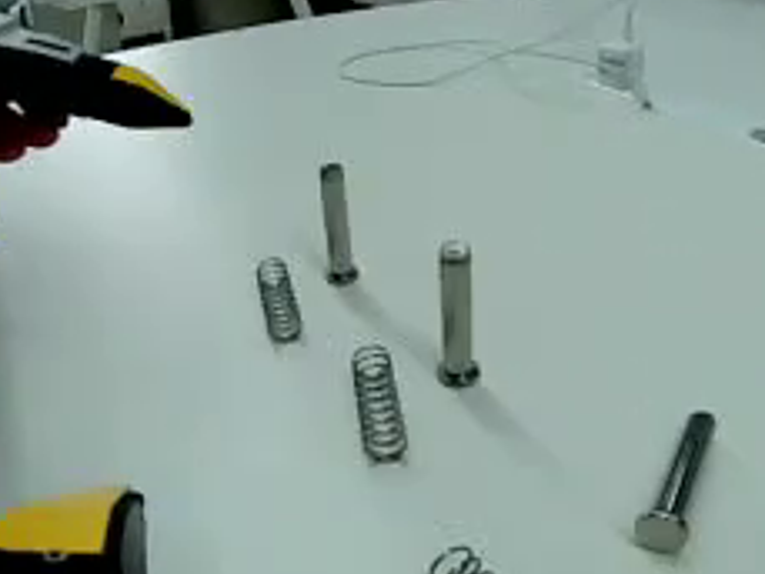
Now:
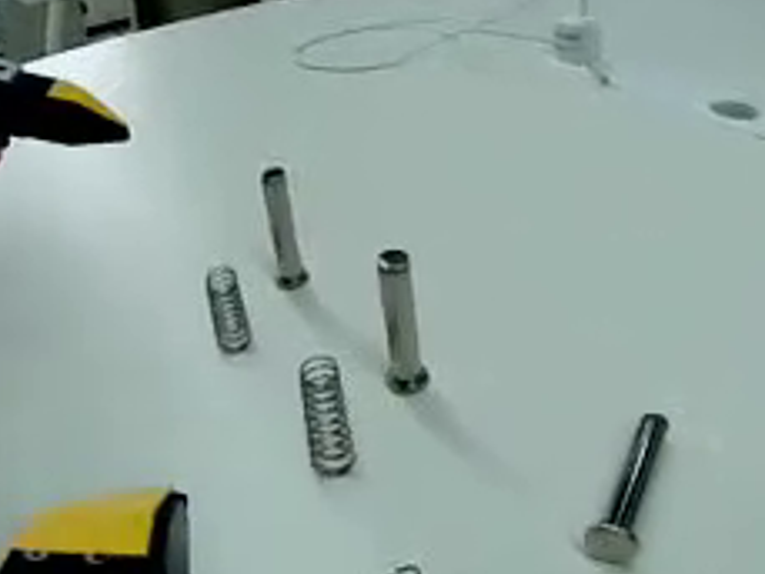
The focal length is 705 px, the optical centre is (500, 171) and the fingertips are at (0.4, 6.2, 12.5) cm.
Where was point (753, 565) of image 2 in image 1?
out of view
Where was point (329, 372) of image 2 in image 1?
[381, 361]
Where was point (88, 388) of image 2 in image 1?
[133, 370]
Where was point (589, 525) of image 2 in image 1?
[640, 514]
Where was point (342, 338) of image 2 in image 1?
[393, 332]
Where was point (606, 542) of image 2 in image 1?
[656, 530]
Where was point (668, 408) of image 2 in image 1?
[713, 407]
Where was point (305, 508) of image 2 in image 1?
[354, 493]
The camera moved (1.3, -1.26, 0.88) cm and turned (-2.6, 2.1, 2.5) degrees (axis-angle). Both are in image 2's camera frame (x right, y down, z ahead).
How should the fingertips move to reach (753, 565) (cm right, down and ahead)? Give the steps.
Match in image 1: out of view, so can't triangulate
Estimated depth ≈ 18.1 cm
Right of the camera ≈ 7.7 cm
Down from the camera ≈ 12.1 cm
Offset = (right, down, depth) − fingertips = (7.7, 12.1, 18.1) − (0.4, 6.2, 12.5) = (7.3, 5.9, 5.6) cm
Between the fingers? no
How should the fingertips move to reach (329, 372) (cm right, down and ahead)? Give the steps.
Match in image 1: (381, 361)
Lens distortion: too large to triangulate
Estimated depth ≈ 25.7 cm
Right of the camera ≈ -6.6 cm
Down from the camera ≈ 7.7 cm
Offset = (right, down, depth) − fingertips = (-6.6, 7.7, 25.7) − (0.4, 6.2, 12.5) = (-7.0, 1.5, 13.2) cm
Between the fingers? no
